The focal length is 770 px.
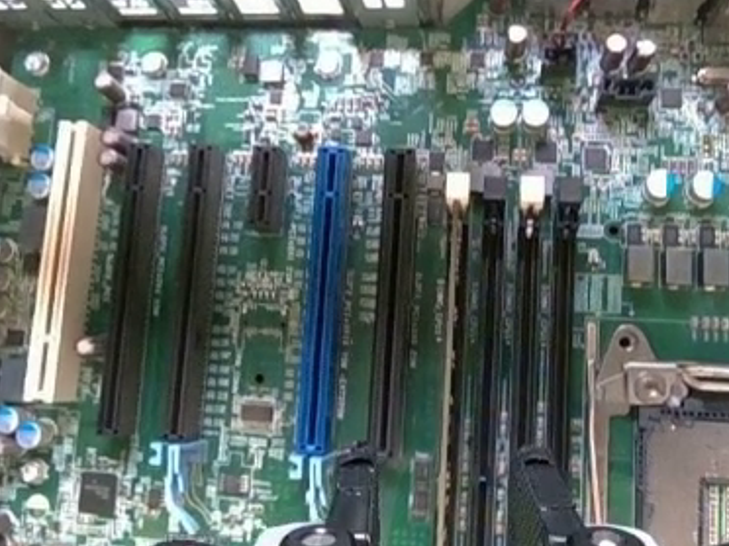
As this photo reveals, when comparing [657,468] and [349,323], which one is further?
[349,323]

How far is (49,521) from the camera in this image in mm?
237

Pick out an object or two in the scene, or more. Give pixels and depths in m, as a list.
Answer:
- open processor socket (728, 458): 0.208 m
- ram (451, 372): 0.222 m

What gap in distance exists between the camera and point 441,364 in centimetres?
22.5

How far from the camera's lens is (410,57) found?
24.1 cm

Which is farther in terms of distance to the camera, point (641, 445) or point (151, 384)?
point (151, 384)

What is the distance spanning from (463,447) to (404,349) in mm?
32

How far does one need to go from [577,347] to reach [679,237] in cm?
4.3

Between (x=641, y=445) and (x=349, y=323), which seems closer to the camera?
(x=641, y=445)

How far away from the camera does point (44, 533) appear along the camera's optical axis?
0.777 feet

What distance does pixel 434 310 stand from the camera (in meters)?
0.228

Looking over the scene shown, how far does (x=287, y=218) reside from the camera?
0.786ft

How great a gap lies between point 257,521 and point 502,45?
0.162m

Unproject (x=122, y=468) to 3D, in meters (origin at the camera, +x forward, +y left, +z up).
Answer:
(0.236, 0.073, -0.059)

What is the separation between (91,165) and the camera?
0.791 feet

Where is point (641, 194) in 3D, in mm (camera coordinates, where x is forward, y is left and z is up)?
(223, -81, 23)

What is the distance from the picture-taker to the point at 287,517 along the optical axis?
0.741ft

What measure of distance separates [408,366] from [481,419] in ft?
0.084
